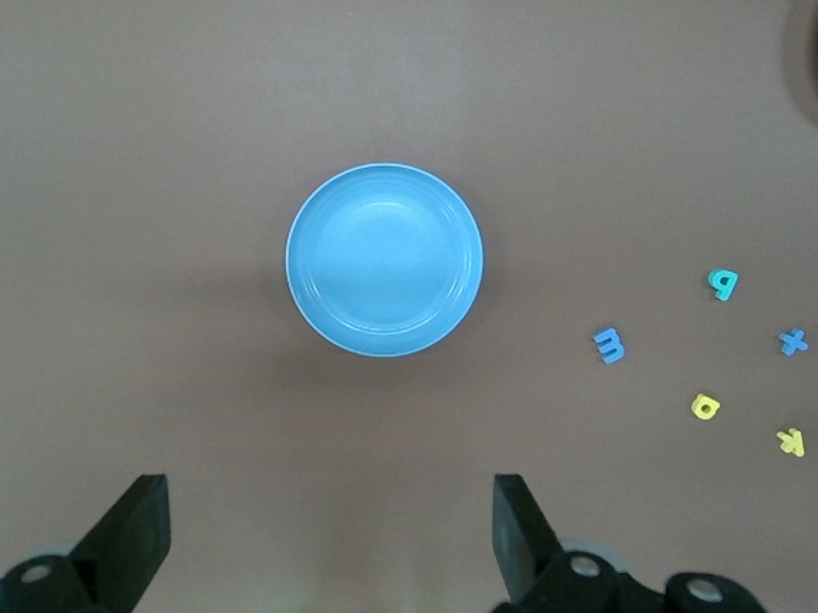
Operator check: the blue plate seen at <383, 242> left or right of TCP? right
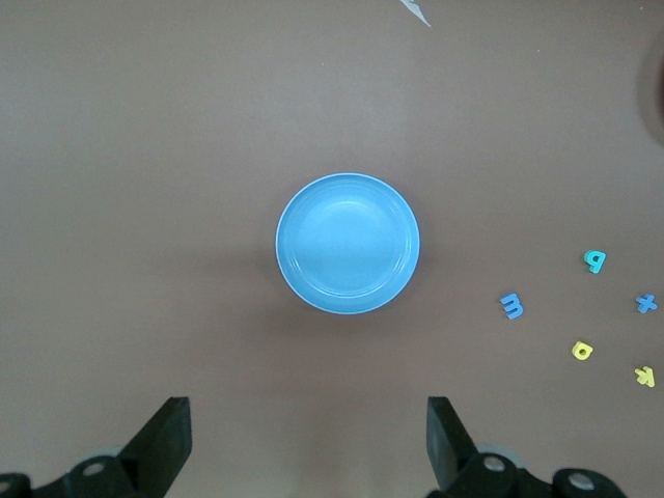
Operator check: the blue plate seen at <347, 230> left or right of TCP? right
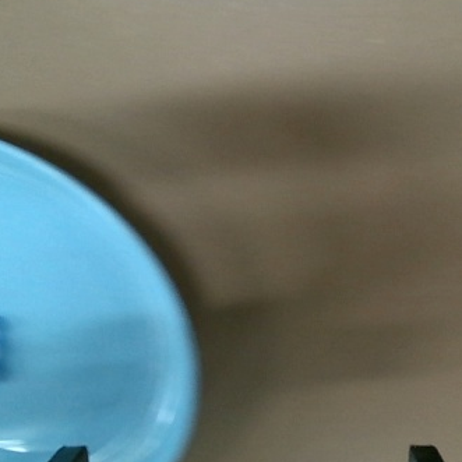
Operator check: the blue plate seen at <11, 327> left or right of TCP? left
